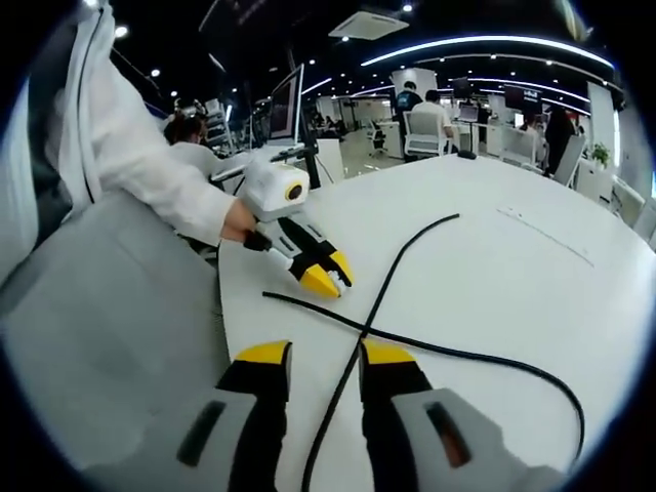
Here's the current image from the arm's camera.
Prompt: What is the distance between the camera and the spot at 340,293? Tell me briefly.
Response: 10.3 inches, roughly.

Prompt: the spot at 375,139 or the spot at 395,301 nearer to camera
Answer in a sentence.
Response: It looks like the spot at 395,301 is nearer.

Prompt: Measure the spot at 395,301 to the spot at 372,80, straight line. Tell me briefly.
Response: About 248.2 inches, straight-line.

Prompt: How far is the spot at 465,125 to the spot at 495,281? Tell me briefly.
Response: 147.1 inches

